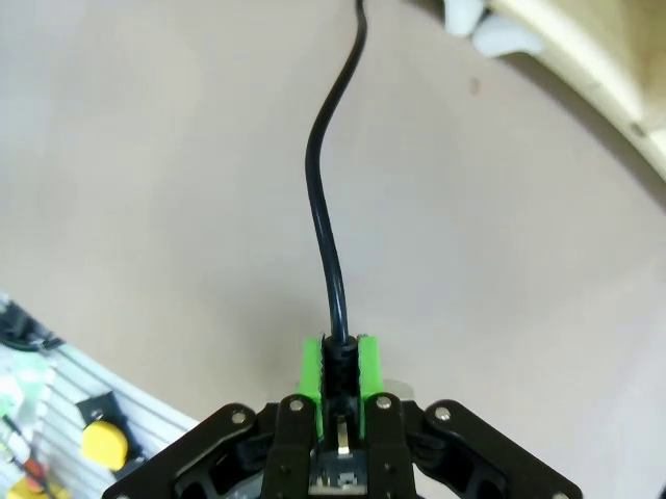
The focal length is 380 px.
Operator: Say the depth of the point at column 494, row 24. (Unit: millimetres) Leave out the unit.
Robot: 256
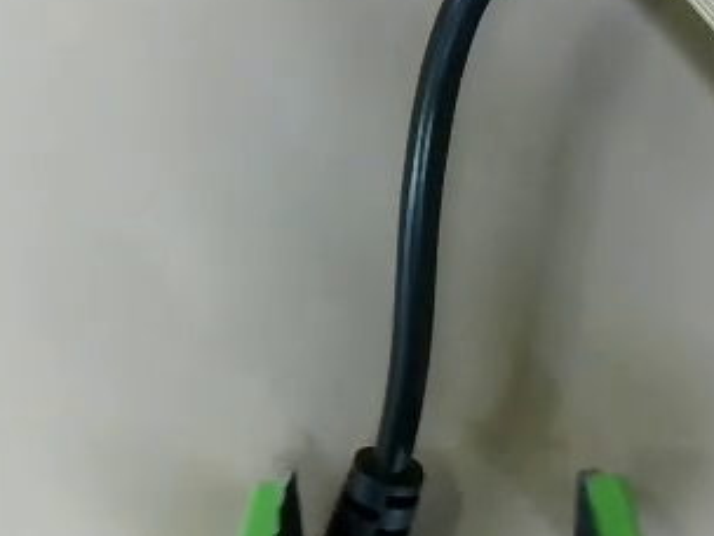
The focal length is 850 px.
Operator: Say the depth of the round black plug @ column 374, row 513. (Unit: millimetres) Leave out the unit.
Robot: 139
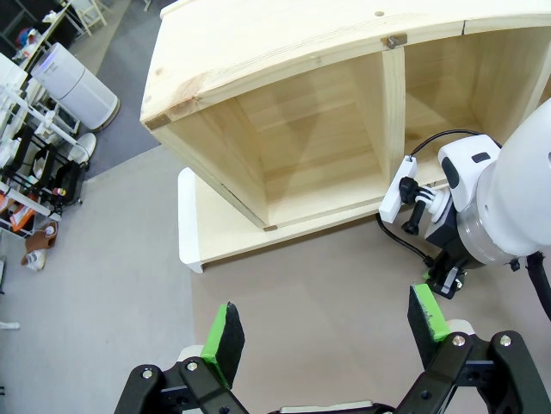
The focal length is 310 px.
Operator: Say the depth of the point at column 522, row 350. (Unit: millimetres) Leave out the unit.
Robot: 68
